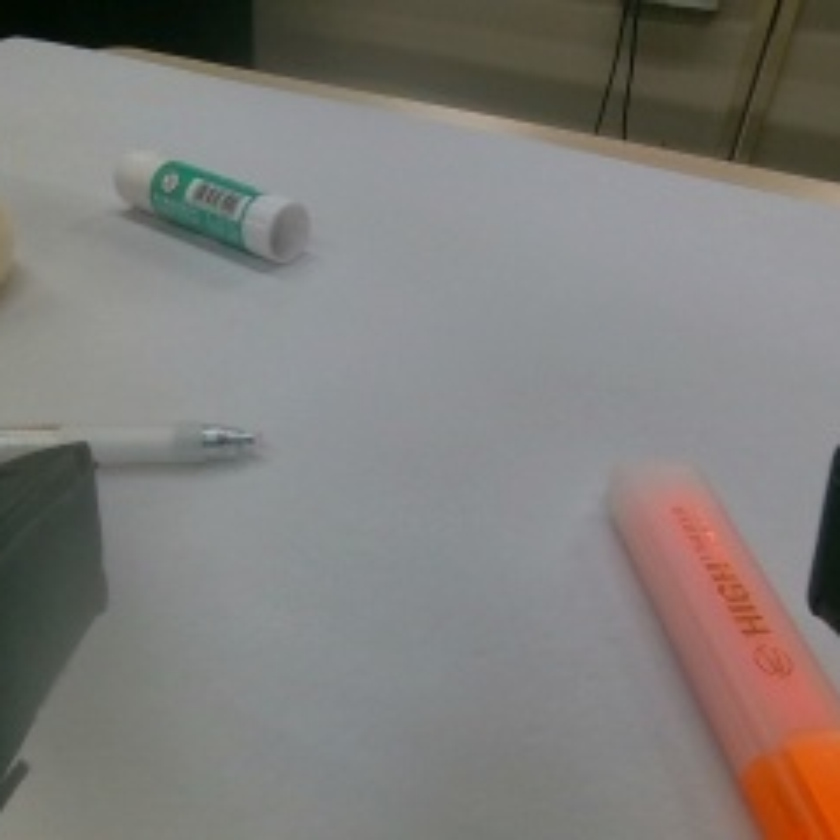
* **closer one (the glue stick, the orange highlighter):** the orange highlighter
